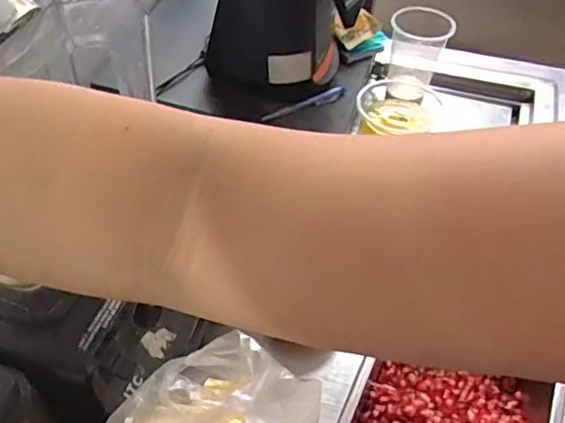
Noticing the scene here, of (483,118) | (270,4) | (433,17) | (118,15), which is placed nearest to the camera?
(118,15)

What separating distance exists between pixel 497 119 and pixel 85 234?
944 millimetres

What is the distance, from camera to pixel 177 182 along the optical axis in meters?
0.20

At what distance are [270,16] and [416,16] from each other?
28.9cm

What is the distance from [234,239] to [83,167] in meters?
0.06

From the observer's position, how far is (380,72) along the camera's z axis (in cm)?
103.0

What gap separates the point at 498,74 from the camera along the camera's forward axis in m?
1.02

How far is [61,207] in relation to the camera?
19.7cm

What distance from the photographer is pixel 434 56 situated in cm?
100.7

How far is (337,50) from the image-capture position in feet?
2.91

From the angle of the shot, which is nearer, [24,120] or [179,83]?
[24,120]

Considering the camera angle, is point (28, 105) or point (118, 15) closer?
point (28, 105)

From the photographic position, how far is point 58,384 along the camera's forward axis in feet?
1.49

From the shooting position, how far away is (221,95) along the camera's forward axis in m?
0.76

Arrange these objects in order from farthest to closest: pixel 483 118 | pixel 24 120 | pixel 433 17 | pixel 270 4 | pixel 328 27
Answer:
pixel 483 118, pixel 433 17, pixel 328 27, pixel 270 4, pixel 24 120

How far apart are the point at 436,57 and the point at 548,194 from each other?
2.935 ft

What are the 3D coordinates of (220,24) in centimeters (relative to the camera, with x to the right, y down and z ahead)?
(-8.3, -24.4, 75.4)

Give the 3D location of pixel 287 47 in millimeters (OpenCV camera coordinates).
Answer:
(4, -216, 764)

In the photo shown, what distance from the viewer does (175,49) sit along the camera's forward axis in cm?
104.9

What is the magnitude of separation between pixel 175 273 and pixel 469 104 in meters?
0.91

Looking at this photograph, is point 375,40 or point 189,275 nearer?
point 189,275

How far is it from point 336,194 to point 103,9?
10.51 inches

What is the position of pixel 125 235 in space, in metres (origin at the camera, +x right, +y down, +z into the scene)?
(-0.058, 0.009, 0.203)
